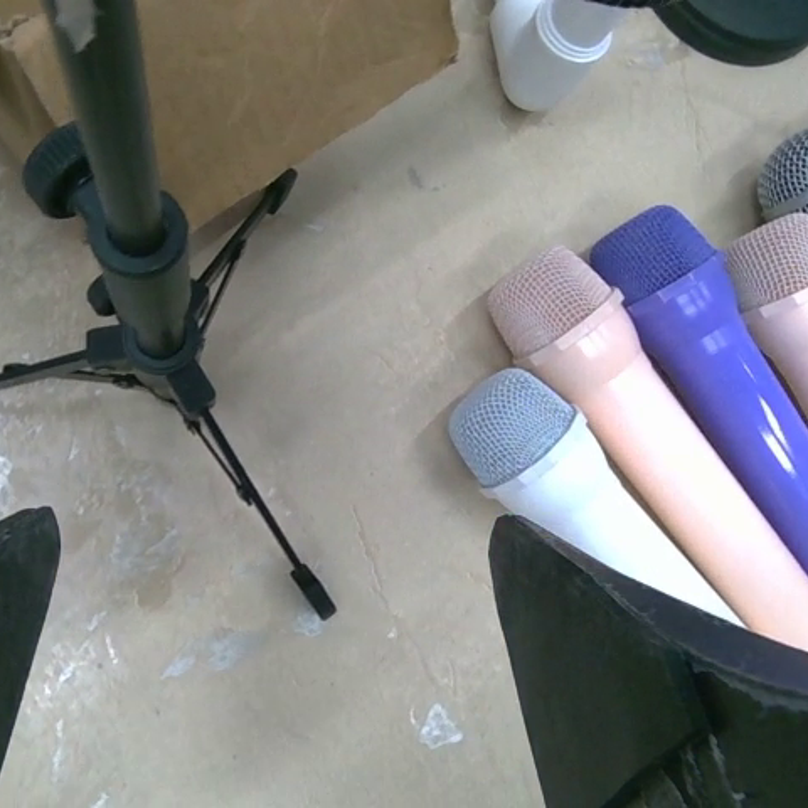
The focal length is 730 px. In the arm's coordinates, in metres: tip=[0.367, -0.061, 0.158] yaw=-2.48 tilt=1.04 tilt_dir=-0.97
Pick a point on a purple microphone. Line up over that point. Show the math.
Purple microphone: at (653, 256)
Spot straight below the gripper: (247, 540)
Gap right in the picture ~ 0.158 m
Gap up in the picture ~ 0.113 m
Picture right, in the arm's axes = (cos(yaw), sin(yaw)) = (cos(-2.48), sin(-2.48)) = (-0.789, -0.614)
Picture up, in the arm's axes = (-sin(yaw), cos(yaw)) = (0.614, -0.789)
Move = gap right * picture right + gap up * picture up = 0.158 * (-0.789, -0.614) + 0.113 * (0.614, -0.789) = (-0.055, -0.186) m
Goal = tip + move = (0.367, -0.061) + (-0.055, -0.186) = (0.312, -0.247) m
Length of the move = sqrt((-0.055)**2 + (-0.186)**2) = 0.194 m
Lined up already (within 0.02 m)? 0.194 >= 0.02, so no
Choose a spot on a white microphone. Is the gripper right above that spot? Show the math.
White microphone: at (520, 433)
Spot straight below the gripper: (247, 540)
Gap right in the picture ~ 0.098 m
Gap up in the picture ~ 0.039 m
Picture right, in the arm's axes = (cos(yaw), sin(yaw)) = (cos(-2.48), sin(-2.48)) = (-0.789, -0.614)
Picture up, in the arm's axes = (-sin(yaw), cos(yaw)) = (0.614, -0.789)
Move = gap right * picture right + gap up * picture up = 0.098 * (-0.789, -0.614) + 0.039 * (0.614, -0.789) = (-0.053, -0.091) m
Goal = tip + move = (0.367, -0.061) + (-0.053, -0.091) = (0.314, -0.152) m
Length of the move = sqrt((-0.053)**2 + (-0.091)**2) = 0.105 m
Lined up (within 0.02 m)? 0.105 >= 0.02, so no
